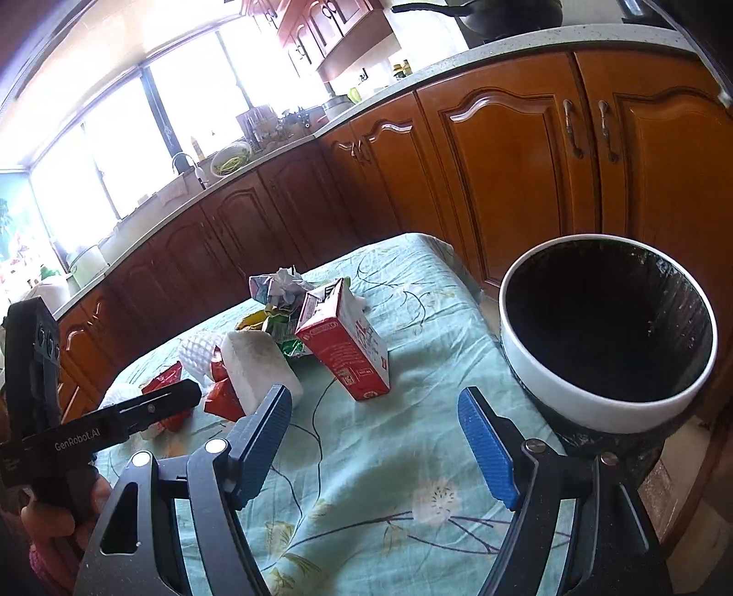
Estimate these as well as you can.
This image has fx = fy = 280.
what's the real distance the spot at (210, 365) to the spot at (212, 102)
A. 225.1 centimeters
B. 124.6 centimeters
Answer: A.
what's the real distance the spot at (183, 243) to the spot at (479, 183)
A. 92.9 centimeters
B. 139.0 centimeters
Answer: B.
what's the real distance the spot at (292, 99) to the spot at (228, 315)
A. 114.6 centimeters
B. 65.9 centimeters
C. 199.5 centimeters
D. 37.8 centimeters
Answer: C.
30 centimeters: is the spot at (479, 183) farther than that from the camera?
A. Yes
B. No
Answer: A.
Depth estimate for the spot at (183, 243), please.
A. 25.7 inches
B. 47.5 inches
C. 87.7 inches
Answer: B.
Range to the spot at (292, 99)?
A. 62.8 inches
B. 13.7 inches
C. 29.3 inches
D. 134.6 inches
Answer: A.
